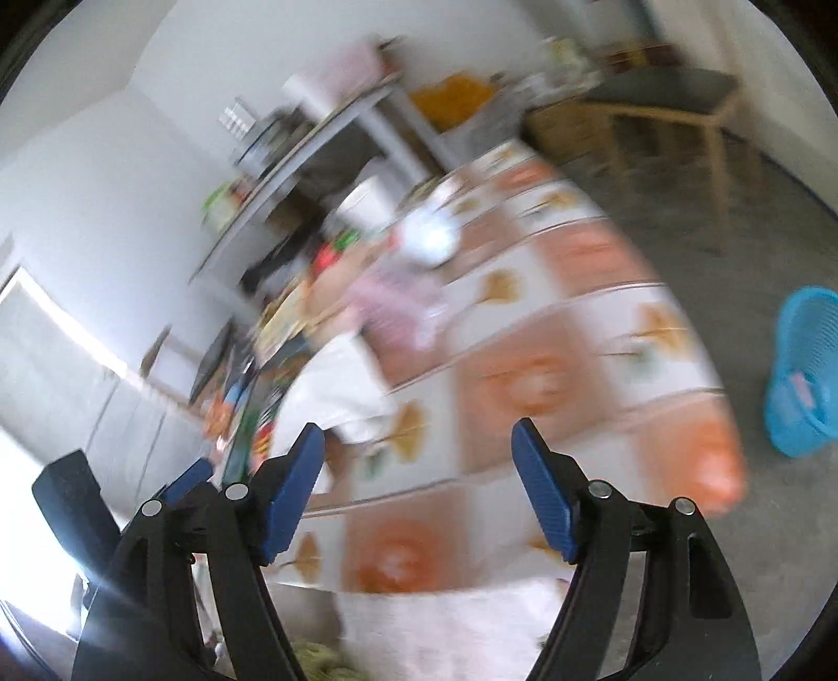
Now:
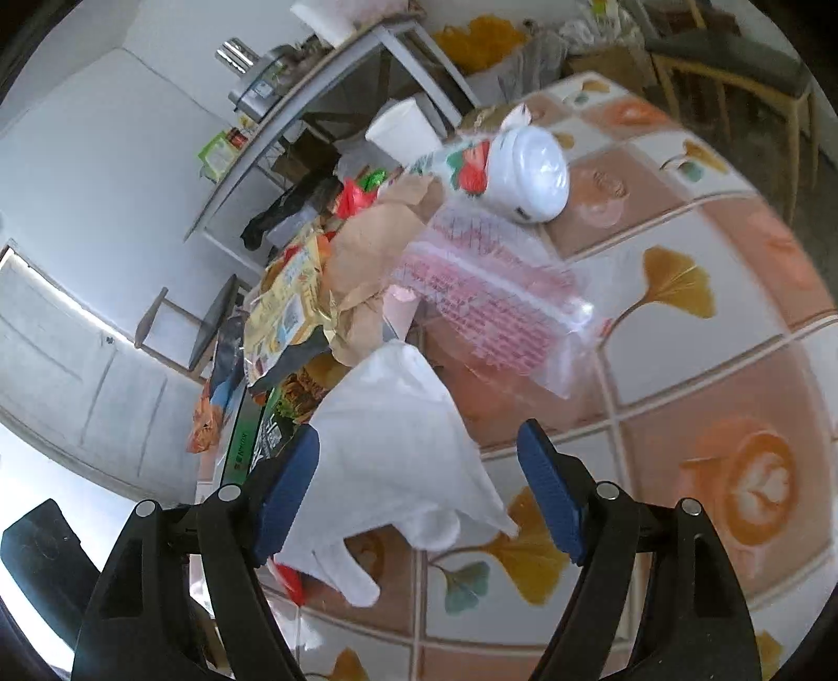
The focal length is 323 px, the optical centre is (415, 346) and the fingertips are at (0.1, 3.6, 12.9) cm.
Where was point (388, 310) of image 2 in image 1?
[342, 322]
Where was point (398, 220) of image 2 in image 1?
[350, 273]
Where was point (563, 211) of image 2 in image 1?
[454, 256]
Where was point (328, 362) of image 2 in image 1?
[306, 352]
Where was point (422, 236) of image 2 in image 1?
[361, 281]
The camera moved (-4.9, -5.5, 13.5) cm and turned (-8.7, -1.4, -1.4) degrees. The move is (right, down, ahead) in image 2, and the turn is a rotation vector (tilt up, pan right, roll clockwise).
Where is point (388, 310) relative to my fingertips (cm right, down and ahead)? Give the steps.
In image 1: (342, 322)
Lens distortion: small
With the camera's turn undone = (342, 322) rotated by (8.7, 1.4, 1.4) degrees = (350, 270)
Parallax in y = 270 - 310 = -40 px
Pixels from centre = 270 - 346 = -76 px
Depth = (focal length × move down - pixels from centre × move ahead) / parallax = (323 × (-5.5) - (-76) × 13.5) / (-40) = (-1776.5 - (-1026)) / (-40) = -750.5 / (-40) = 18.8 cm
Right of the camera = (x - centre x) × depth / focal length = (388 - 415) × 18.8 / 323 = -1.6 cm
Down from the camera = (y - centre y) × depth / focal length = (310 - 346) × 18.8 / 323 = -2.1 cm
From the fingertips = (right, down, depth) - fingertips = (-1.6, -2.1, 18.8) - (0.1, 3.6, 12.9) = (-1.7, -5.7, 5.9) cm
Between the fingers? no
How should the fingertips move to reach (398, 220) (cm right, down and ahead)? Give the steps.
In image 1: (350, 273)
Lens distortion: too large to triangulate
Depth by eye ≈ 21.0 cm
Right of the camera ≈ -1.1 cm
Down from the camera ≈ -8.7 cm
From the fingertips = (right, down, depth) - fingertips = (-1.1, -8.7, 21.0) - (0.1, 3.6, 12.9) = (-1.2, -12.3, 8.1) cm
Between the fingers? no
